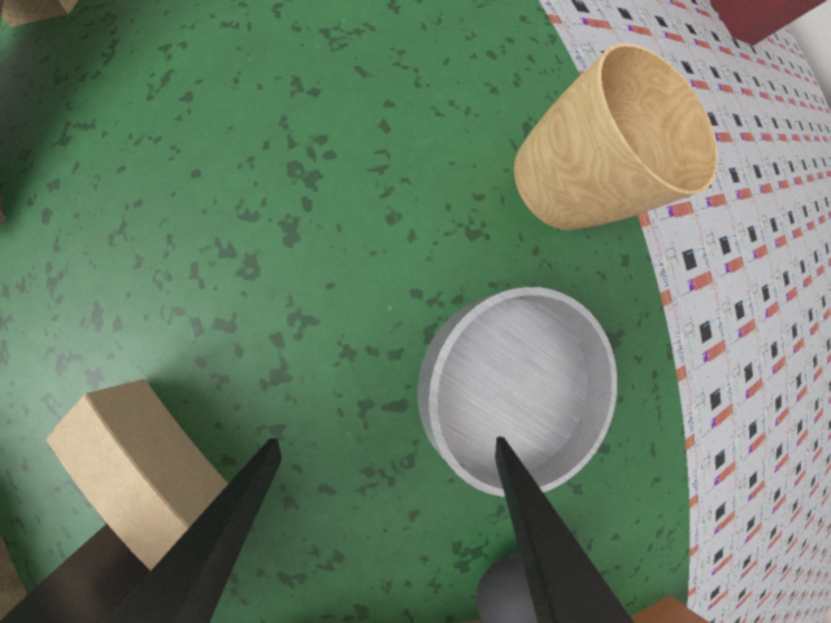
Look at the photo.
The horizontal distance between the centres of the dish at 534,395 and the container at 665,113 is 10.4 cm.
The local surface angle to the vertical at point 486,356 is 90°.
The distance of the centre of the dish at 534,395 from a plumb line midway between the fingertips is 6.3 cm.
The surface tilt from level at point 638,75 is 89°.
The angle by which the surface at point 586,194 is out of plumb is 2°.
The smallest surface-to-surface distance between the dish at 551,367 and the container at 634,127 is 3.3 cm.
